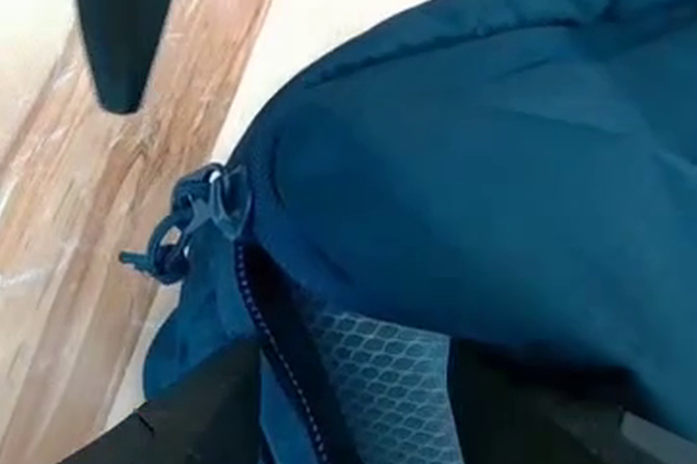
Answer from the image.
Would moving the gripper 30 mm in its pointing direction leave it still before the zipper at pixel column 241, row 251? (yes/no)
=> No.
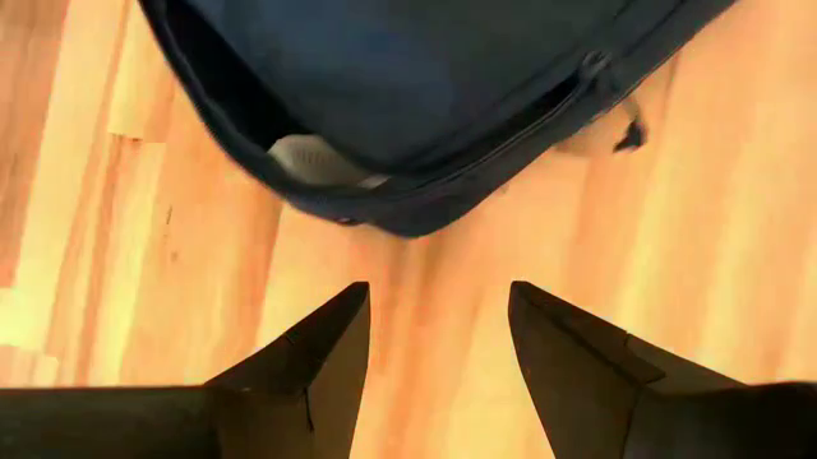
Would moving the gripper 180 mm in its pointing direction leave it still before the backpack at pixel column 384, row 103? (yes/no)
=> No.
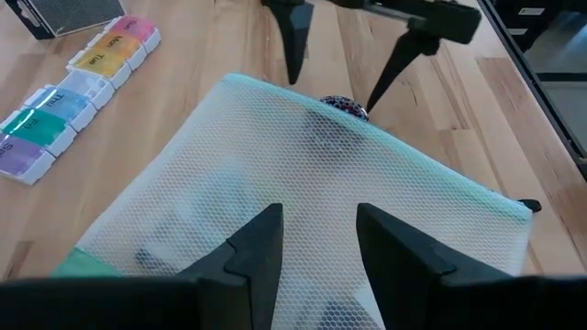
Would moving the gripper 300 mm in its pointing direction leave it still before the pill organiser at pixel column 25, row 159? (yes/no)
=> No.
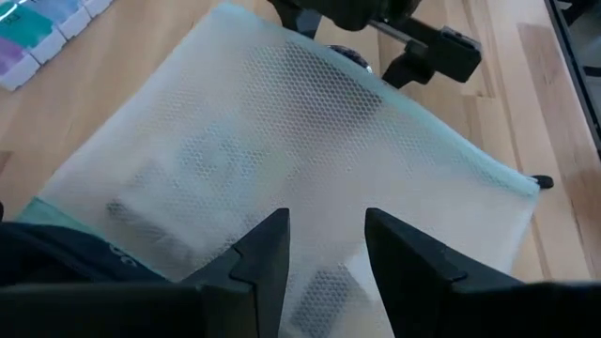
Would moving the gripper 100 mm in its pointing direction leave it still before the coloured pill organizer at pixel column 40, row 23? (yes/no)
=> Yes.
